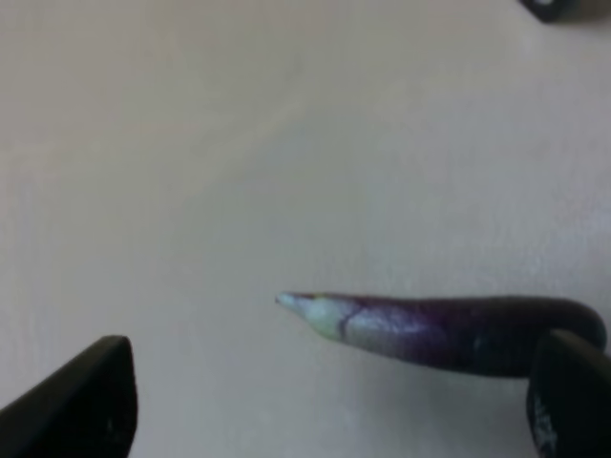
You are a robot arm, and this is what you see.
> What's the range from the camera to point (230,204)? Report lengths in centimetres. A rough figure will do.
29 centimetres.
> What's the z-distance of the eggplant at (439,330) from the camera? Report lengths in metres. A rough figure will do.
0.27 metres.
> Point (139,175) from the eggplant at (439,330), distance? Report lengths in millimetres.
166 millimetres.
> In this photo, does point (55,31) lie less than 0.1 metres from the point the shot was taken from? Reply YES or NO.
NO.
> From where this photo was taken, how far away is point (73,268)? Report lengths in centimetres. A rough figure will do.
28 centimetres.
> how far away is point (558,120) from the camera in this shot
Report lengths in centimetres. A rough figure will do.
29 centimetres.
